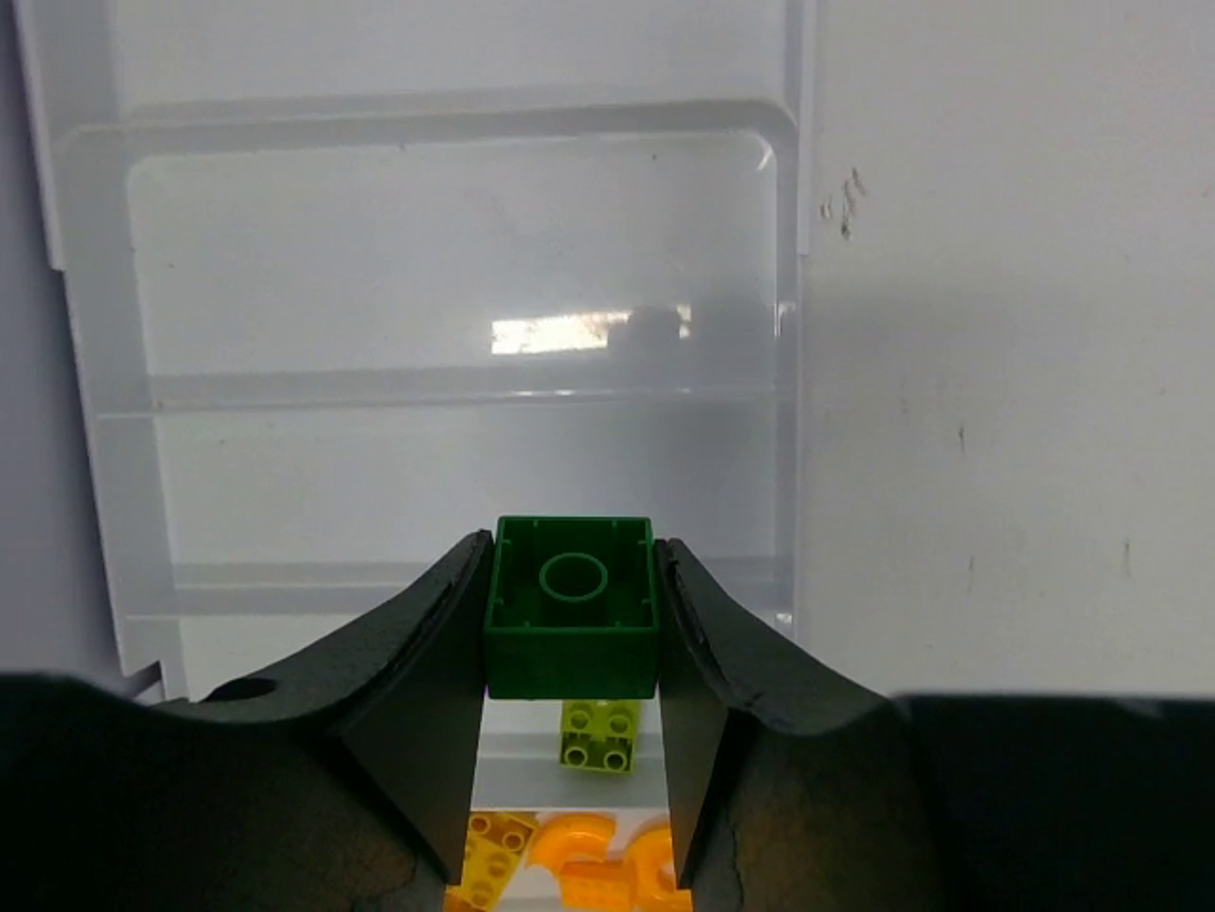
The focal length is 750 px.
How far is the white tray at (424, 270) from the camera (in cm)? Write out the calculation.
True span ≈ 28.0 cm
Edge pixels: (76, 348), (800, 348)
Span in the image = 800 - 76 = 724 px
Distance = focal length · true span / span in the image = 750 · 28.0 / 724 = 29.0 cm
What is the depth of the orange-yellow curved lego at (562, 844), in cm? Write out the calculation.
True span ≈ 3.5 cm
Edge pixels: (532, 844), (610, 844)
Span in the image = 610 - 532 = 78 px
Distance = focal length · true span / span in the image = 750 · 3.5 / 78 = 33.7 cm
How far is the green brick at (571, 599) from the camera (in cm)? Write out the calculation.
True span ≈ 3.4 cm
Edge pixels: (571, 517), (571, 698)
Span in the image = 698 - 517 = 181 px
Distance = focal length · true span / span in the image = 750 · 3.4 / 181 = 14.1 cm
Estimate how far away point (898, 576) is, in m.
0.311
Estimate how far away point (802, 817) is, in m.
0.050
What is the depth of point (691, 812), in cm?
8.7
